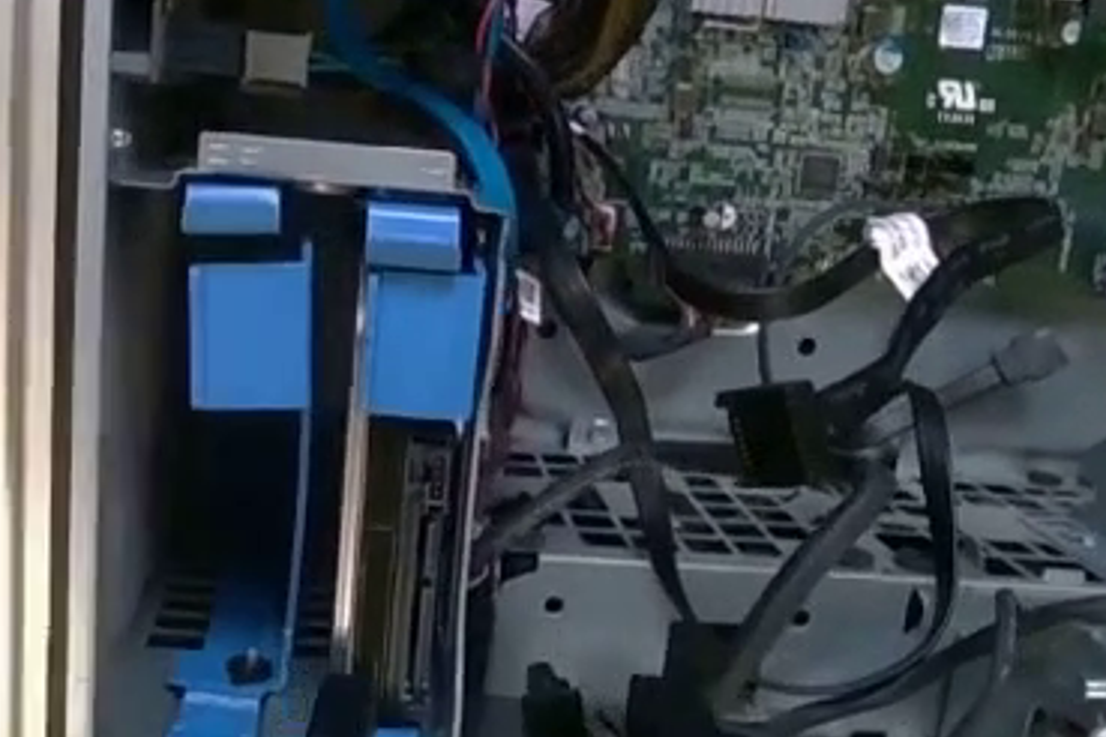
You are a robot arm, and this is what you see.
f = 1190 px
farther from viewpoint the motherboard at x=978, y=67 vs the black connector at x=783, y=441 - the motherboard
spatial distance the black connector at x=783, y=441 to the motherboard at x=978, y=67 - 22.9 cm
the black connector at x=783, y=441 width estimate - 1.3 cm
